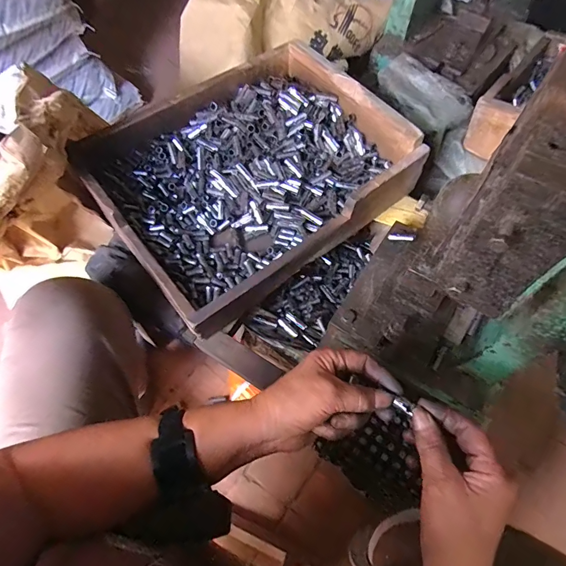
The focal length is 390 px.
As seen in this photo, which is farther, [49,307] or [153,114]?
[153,114]

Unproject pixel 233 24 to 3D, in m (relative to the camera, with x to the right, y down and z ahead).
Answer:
(-0.110, -0.572, 0.862)

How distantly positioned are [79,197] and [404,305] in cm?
50.5

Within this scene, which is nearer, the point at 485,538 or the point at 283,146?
the point at 485,538

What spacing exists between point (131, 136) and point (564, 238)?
1.984ft

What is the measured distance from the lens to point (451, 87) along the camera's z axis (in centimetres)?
69.6

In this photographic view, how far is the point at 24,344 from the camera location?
1.447ft

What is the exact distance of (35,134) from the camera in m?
0.487

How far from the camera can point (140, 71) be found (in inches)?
50.69

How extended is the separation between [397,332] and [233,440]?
263 mm

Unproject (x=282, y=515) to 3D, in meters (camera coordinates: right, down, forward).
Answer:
(-0.001, 0.461, 0.769)

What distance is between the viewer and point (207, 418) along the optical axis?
334mm

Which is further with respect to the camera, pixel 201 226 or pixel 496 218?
pixel 201 226

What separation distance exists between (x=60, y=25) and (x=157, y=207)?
744mm

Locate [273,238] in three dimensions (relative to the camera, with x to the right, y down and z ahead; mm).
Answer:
(-16, -72, 625)

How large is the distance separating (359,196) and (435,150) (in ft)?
0.797

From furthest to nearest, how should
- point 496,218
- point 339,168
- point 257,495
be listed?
1. point 257,495
2. point 339,168
3. point 496,218

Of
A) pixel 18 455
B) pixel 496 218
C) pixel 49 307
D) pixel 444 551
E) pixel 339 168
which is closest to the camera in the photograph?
pixel 496 218

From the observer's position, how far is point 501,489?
0.288 m

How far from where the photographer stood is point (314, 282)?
0.668 meters

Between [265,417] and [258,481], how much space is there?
555mm

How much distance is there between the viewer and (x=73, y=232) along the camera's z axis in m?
0.619

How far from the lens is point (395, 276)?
53.9cm
